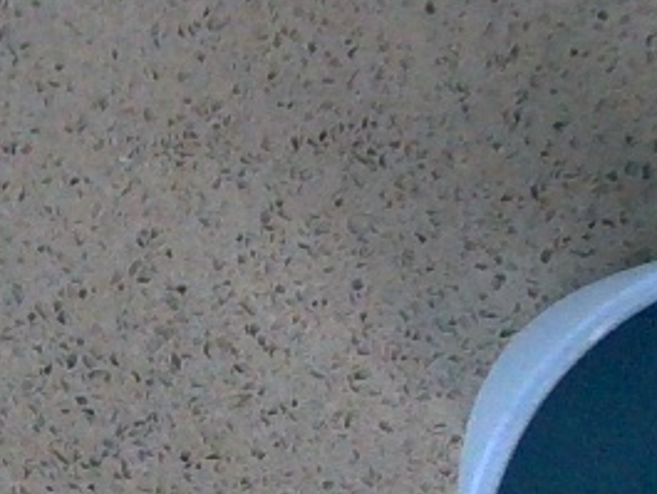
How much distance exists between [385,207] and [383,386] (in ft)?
0.126

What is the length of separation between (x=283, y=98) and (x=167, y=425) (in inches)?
3.00

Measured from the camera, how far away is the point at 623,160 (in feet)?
0.705

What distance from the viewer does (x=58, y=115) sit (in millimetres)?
222

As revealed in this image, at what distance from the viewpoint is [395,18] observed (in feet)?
0.720

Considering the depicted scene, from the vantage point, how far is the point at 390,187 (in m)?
0.217

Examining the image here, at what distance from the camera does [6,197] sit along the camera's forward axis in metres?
0.221

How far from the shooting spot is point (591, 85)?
21.6 centimetres

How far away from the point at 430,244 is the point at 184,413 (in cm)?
6.5

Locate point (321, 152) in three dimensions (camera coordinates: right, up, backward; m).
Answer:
(-0.002, 0.020, -0.218)

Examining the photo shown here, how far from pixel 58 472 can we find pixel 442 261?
9.7 centimetres

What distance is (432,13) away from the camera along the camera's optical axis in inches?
8.63

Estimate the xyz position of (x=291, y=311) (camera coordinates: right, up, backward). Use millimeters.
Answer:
(-8, -14, -216)

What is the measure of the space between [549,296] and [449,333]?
0.022 meters

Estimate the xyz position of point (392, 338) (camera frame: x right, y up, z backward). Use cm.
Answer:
(1.4, -2.0, -21.4)

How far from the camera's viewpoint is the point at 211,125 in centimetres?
22.0

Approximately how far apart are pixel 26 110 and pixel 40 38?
1.6cm

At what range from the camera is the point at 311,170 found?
8.58 inches
